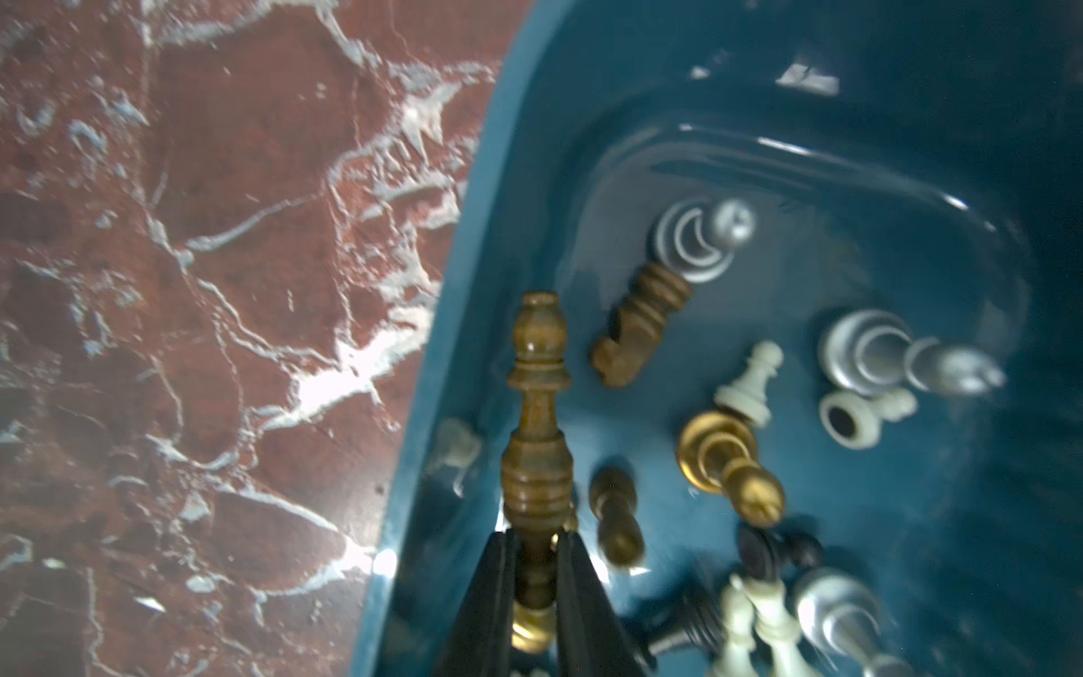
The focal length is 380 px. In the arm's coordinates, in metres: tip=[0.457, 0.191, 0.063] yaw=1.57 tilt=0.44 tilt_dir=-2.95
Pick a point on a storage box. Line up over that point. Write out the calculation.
Storage box: at (762, 117)
Spot straight below the gripper: (533, 550)
Offset right in the image ≈ 0.066 m
Offset up in the image ≈ 0.111 m
Image right, in the arm's axes = (cos(yaw), sin(yaw)) = (cos(1.57), sin(1.57)) = (0.001, 1.000)
Image up, in the arm's axes = (-sin(yaw), cos(yaw)) = (-1.000, 0.001)
Move = offset right · image right + offset up · image up = 0.066 · (0.001, 1.000) + 0.111 · (-1.000, 0.001) = (-0.111, 0.066) m
Goal = tip + move = (0.457, 0.191) + (-0.111, 0.066) = (0.346, 0.257) m
Distance to move = √((-0.111)² + 0.066²) = 0.129 m
Lined up before moving (within 0.02 m)? 0.129 ≥ 0.02, so no
